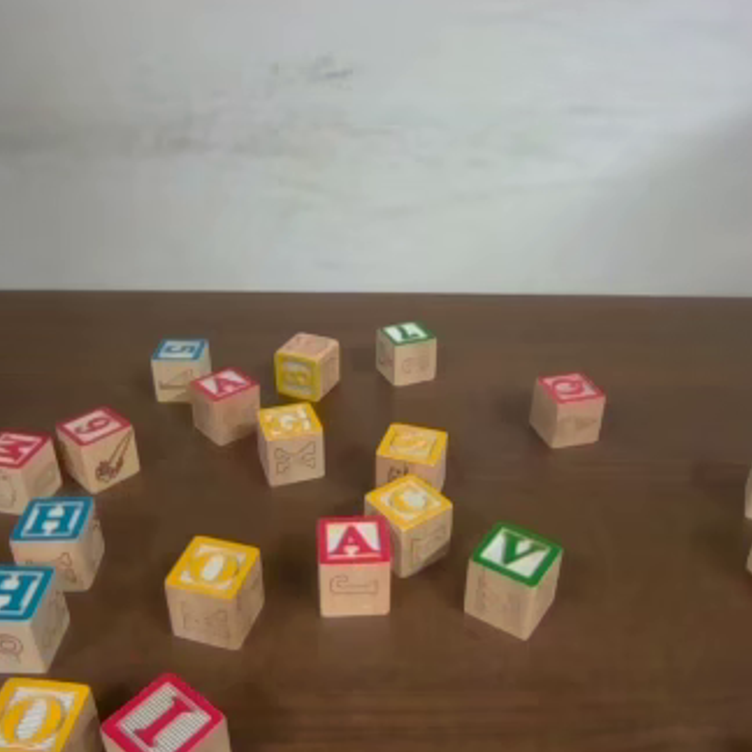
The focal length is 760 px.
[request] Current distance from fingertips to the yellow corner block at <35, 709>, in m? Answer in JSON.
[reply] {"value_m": 0.198}
